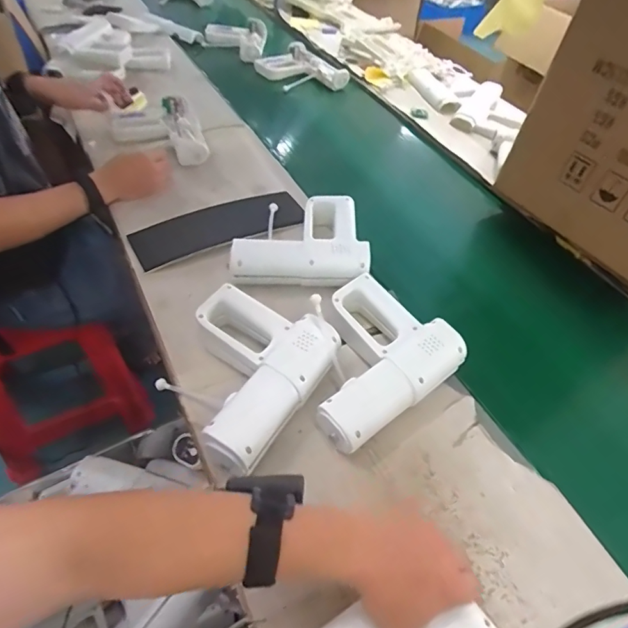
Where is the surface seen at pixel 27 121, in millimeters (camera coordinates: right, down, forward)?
(-582, -391, 934)

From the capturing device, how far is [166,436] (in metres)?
0.914

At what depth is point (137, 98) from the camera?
1063mm

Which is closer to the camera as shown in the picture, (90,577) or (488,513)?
(90,577)

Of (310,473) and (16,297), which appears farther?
(16,297)

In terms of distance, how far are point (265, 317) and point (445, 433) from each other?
285 mm

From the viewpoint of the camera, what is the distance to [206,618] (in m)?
0.751

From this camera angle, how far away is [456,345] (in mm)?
582

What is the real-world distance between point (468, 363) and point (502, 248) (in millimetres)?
337

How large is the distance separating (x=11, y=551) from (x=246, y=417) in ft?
0.786

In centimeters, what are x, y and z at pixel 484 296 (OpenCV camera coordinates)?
(48.2, -4.8, 129.6)

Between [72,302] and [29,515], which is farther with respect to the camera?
[72,302]

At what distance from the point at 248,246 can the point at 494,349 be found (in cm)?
84.7

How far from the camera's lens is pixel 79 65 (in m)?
1.134

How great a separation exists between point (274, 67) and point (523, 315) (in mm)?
981

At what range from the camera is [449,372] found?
58.7 cm

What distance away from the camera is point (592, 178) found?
2.429ft

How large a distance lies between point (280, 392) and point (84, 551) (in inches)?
9.90

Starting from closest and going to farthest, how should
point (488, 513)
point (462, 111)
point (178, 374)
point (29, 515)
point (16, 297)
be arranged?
point (29, 515) < point (488, 513) < point (178, 374) < point (16, 297) < point (462, 111)

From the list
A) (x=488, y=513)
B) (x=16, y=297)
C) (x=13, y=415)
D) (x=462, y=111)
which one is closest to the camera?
(x=488, y=513)

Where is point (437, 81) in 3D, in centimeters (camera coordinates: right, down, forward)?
(36.2, -68.1, 135.0)

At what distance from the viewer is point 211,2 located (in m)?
1.966

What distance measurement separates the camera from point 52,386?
4.577 ft
